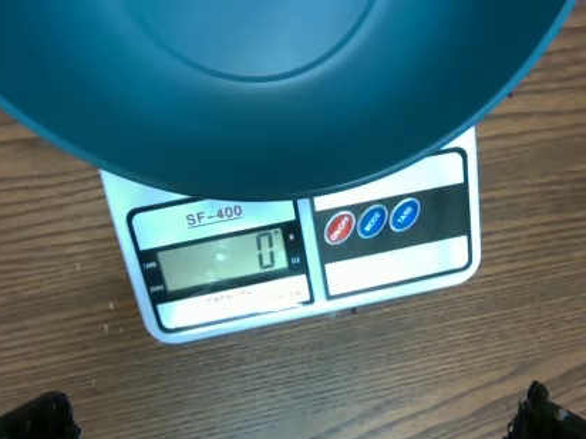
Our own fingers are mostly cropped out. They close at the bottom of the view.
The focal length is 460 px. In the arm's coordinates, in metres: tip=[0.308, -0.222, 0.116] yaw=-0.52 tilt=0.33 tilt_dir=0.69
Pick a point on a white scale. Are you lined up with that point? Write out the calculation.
White scale: pixel (239, 264)
Going straight down, the gripper lands at: (271, 297)
Error right in the image ≈ -0.013 m
Error up in the image ≈ 0.015 m
Image right, in the arm's axes = (cos(yaw), sin(yaw)) = (cos(-0.52), sin(-0.52)) = (0.868, -0.497)
Image up, in the arm's axes = (-sin(yaw), cos(yaw)) = (0.497, 0.868)
Move = error right × image right + error up × image up = -0.013 × (0.868, -0.497) + 0.015 × (0.497, 0.868) = (-0.004, 0.019) m
New position = tip + move = (0.308, -0.222) + (-0.004, 0.019) = (0.304, -0.203) m
Distance to move = √((-0.004)² + 0.019²) = 0.019 m
Lined up (within 0.02 m)? 0.019 < 0.02, so yes
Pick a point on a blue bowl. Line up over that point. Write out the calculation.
Blue bowl: pixel (249, 100)
Going straight down, the gripper lands at: (271, 297)
Error right in the image ≈ -0.009 m
Error up in the image ≈ 0.079 m
Image right, in the arm's axes = (cos(yaw), sin(yaw)) = (cos(-0.52), sin(-0.52)) = (0.868, -0.497)
Image up, in the arm's axes = (-sin(yaw), cos(yaw)) = (0.497, 0.868)
Move = error right × image right + error up × image up = -0.009 × (0.868, -0.497) + 0.079 × (0.497, 0.868) = (0.031, 0.073) m
New position = tip + move = (0.308, -0.222) + (0.031, 0.073) = (0.339, -0.149) m
Distance to move = √(0.031² + 0.073²) = 0.079 m
Lined up to begin with (within 0.02 m)? 0.079 ≥ 0.02, so no
